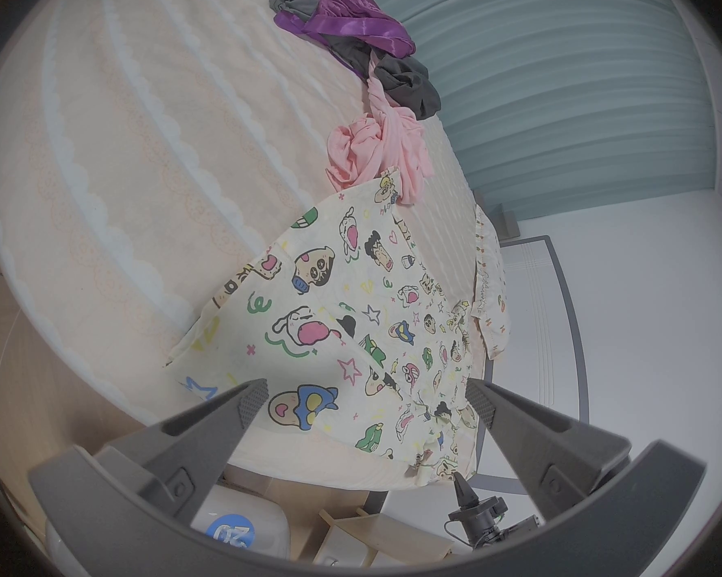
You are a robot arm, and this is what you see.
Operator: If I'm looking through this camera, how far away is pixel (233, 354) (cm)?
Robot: 12.3
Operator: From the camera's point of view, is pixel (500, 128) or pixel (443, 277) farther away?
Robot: pixel (500, 128)
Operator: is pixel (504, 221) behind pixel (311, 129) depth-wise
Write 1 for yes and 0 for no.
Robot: 1
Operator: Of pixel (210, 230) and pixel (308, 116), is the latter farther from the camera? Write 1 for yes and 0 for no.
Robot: 1
